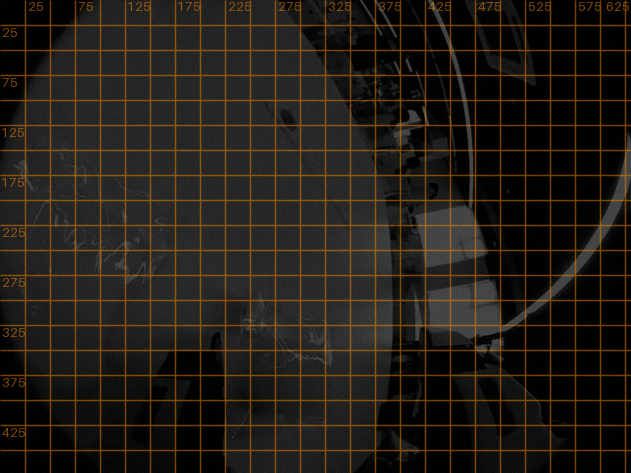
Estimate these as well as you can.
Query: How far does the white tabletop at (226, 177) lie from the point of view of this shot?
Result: 6.5 inches.
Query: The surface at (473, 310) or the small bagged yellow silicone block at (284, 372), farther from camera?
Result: The surface at (473, 310).
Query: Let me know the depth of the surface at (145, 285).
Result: 3.5 inches.
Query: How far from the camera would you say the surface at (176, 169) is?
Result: 4.7 inches.
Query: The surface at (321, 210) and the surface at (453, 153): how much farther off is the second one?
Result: 196.0 inches.
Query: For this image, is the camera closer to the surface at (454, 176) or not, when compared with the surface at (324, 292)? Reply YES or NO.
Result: NO.
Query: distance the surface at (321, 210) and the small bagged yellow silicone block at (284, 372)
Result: 9.6 inches.
